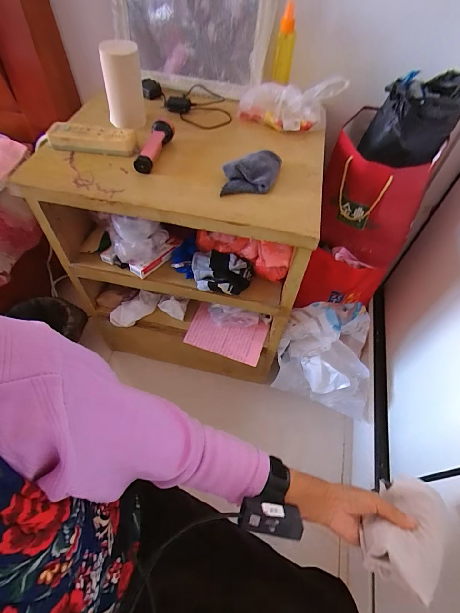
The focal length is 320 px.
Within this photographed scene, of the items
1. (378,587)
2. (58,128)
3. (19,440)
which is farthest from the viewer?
(378,587)

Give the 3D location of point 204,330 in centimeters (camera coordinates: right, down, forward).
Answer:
(-7.0, 6.6, 88.7)

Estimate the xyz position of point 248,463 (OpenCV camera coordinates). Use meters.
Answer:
(0.023, 0.193, 0.393)

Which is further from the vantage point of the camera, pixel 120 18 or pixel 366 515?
pixel 120 18

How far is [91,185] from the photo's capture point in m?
0.563

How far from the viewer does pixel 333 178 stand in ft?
2.412

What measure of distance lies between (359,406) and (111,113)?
0.945 m

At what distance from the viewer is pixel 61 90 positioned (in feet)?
2.756

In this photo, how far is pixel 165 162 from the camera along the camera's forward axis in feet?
2.005

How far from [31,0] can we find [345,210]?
854mm

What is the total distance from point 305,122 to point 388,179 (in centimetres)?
21.0

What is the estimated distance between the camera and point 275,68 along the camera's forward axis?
0.755 meters

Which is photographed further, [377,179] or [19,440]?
[377,179]

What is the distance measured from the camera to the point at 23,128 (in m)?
0.912

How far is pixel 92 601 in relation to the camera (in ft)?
0.933

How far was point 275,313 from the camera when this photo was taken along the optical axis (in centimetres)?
72.2

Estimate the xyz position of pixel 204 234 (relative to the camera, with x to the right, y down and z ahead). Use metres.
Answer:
(-0.057, -0.163, 0.727)

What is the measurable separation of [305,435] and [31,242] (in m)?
1.027

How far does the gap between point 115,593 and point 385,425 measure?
817mm

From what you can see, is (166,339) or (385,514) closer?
(385,514)

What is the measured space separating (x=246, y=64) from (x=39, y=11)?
0.503m

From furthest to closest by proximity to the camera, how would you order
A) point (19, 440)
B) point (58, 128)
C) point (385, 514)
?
1. point (58, 128)
2. point (385, 514)
3. point (19, 440)

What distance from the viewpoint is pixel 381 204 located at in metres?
0.699
